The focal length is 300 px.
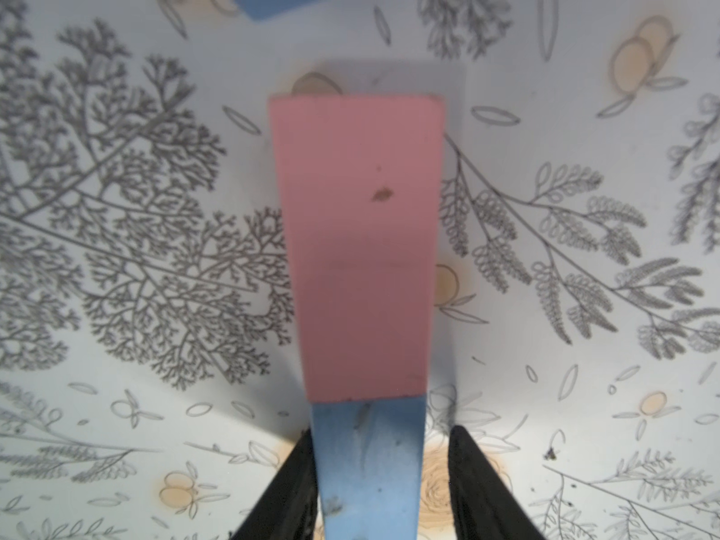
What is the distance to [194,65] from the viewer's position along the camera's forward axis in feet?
0.195

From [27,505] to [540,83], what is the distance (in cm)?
18.2

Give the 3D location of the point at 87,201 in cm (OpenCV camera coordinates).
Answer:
(-5.8, -1.4, 6.9)

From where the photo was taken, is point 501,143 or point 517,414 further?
point 517,414

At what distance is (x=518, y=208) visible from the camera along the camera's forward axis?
0.071 metres

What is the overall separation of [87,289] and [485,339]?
10.2 cm

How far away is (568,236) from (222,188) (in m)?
0.083

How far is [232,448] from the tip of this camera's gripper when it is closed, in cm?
4.6

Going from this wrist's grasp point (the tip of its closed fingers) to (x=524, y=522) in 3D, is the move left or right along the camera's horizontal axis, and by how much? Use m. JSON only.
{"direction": "right", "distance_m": 0.026}

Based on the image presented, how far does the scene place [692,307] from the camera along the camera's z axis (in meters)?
0.082

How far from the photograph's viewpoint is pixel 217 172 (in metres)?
0.066

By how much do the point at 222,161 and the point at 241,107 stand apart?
11 mm

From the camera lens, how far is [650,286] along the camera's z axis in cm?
8.0

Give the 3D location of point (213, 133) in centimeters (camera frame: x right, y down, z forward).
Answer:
(-3.0, -2.6, 6.4)

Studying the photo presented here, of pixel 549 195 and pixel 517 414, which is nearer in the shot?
pixel 549 195

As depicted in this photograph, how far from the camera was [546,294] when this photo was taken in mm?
80

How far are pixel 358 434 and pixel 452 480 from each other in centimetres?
3.1

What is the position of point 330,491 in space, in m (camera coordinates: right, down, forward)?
(-0.008, 0.056, 0.083)

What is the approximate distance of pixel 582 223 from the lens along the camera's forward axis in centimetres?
7.2

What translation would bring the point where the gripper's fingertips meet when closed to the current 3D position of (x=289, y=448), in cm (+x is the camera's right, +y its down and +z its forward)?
(-2.9, 0.3, 0.2)

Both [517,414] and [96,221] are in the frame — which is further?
[517,414]

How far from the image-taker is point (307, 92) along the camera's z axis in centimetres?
6.1

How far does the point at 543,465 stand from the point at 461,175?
0.340 ft

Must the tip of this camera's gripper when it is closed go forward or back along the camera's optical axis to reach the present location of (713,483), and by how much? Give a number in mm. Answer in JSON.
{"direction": "forward", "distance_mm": 19}

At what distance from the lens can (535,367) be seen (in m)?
0.089
